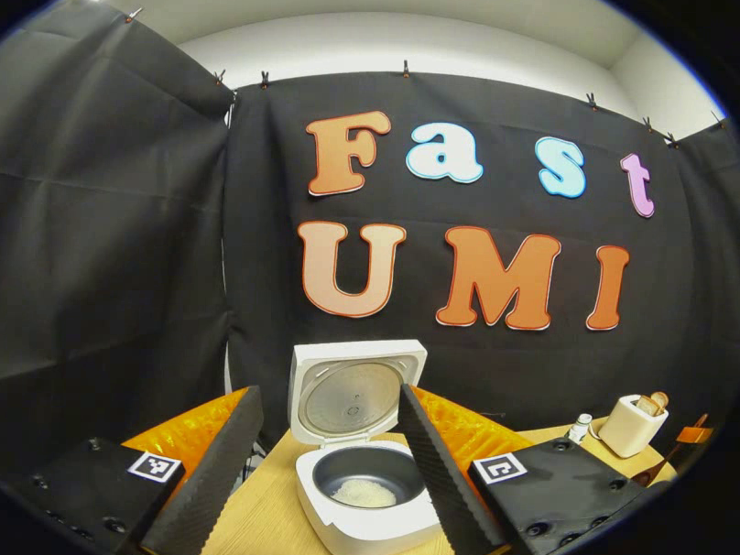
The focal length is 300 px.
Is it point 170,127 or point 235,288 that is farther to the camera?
point 235,288

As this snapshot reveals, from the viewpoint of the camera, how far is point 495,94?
0.748 m

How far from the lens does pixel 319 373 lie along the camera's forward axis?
1.346 ft

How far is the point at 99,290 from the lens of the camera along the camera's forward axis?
416 millimetres

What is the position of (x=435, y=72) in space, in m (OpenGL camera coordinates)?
(0.275, 0.840, -0.804)

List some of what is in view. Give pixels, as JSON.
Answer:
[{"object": "white rice cooker", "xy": [367, 525]}]

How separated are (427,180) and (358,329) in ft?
1.728

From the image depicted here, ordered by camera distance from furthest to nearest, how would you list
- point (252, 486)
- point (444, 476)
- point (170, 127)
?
point (170, 127)
point (252, 486)
point (444, 476)

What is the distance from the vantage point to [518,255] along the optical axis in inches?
29.01

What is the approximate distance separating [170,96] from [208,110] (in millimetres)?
208

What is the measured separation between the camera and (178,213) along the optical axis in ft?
2.212

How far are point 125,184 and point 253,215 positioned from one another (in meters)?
0.463

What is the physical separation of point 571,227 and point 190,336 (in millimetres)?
1184

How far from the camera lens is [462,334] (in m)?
0.765

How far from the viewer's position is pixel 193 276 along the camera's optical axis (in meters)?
0.751

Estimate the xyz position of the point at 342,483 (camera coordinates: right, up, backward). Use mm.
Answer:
(-39, -486, -466)

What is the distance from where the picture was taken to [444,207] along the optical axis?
786 mm

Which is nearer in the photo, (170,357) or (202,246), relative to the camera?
(170,357)
